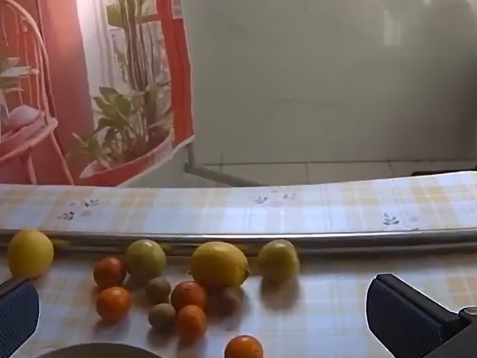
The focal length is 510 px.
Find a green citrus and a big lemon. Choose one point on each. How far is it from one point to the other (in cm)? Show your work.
Green citrus: at (145, 258), depth: about 55.6 cm
Big lemon: at (219, 265), depth: about 52.1 cm
Gap in the image plane: about 8.2 cm
Depth gap = 55.6 - 52.1 = 3.5 cm
Distance = sqrt(gap in the image plane^2 + depth gap^2) = sqrt(8.2^2 + 3.5^2) = 8.9 cm
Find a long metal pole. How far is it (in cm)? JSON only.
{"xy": [294, 238], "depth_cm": 57.3}
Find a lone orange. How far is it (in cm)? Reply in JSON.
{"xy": [243, 353], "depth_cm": 42.9}
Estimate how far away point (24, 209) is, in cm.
73.3
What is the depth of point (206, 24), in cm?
156.7
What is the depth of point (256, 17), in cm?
154.8
